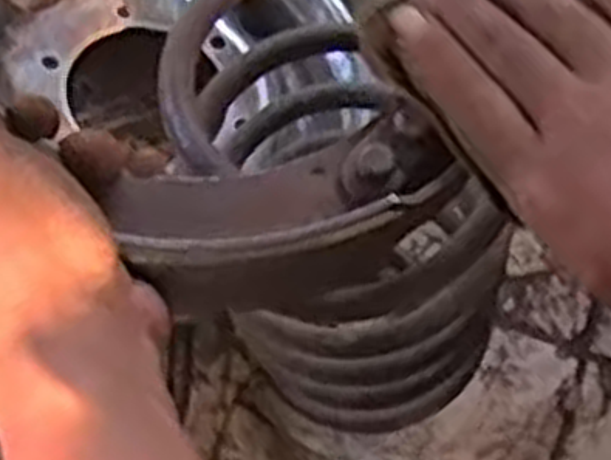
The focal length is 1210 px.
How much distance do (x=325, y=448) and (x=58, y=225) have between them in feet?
1.272

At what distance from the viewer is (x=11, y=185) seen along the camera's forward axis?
32.2cm

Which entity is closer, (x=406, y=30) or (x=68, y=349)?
(x=68, y=349)

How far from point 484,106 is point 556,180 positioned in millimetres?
38

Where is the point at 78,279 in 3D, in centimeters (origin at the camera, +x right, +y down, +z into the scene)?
(-6.0, 1.3, 31.7)

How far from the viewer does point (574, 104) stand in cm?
36.1

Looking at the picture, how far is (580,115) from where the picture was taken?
1.167 ft

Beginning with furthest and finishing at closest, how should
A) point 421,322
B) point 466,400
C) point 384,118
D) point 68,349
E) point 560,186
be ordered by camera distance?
point 466,400, point 421,322, point 384,118, point 560,186, point 68,349

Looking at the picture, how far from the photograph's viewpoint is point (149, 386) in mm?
320

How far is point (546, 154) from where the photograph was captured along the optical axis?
0.356 m

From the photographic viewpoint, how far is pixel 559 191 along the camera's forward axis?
35.0 cm

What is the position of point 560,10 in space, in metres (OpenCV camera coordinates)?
(0.081, -0.069, 0.390)

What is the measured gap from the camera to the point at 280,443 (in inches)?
26.74

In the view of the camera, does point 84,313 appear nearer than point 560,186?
Yes

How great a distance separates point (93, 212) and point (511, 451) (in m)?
0.408

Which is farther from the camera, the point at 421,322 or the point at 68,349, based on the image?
the point at 421,322

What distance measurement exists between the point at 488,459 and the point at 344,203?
0.338m

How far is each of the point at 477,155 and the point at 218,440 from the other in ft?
1.145

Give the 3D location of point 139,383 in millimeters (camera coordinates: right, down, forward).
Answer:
(-43, 40, 315)

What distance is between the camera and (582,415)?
68.5cm

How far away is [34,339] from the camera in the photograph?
30.3 cm

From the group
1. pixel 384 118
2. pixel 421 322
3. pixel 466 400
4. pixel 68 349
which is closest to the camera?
pixel 68 349

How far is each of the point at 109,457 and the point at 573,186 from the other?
152 mm
